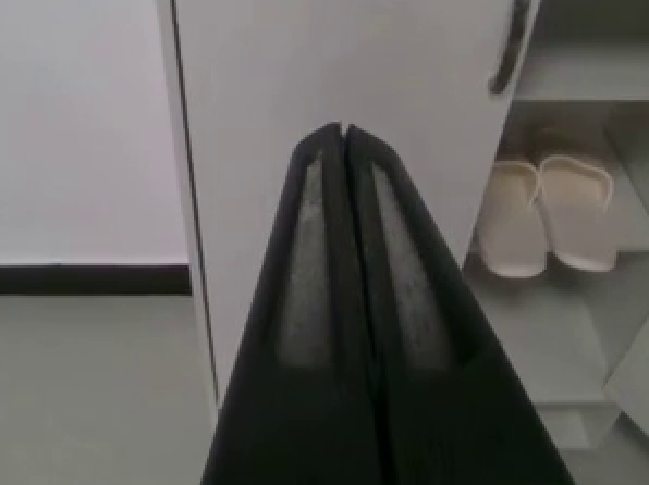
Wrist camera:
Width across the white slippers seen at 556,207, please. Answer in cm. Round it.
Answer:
That'd be about 7 cm.
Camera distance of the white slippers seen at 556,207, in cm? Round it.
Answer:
It's 74 cm away.
